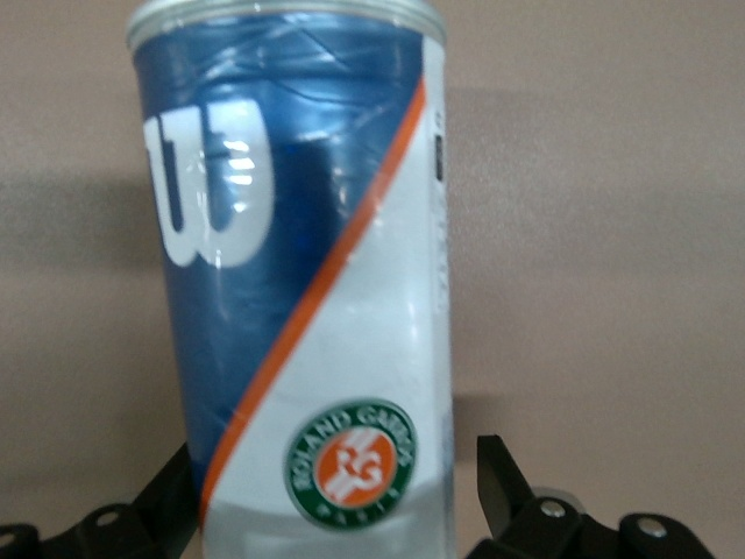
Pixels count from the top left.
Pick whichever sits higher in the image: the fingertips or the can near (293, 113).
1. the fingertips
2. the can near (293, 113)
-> 2
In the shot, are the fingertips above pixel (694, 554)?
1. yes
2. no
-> 1
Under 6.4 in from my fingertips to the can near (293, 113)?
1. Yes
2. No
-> 1
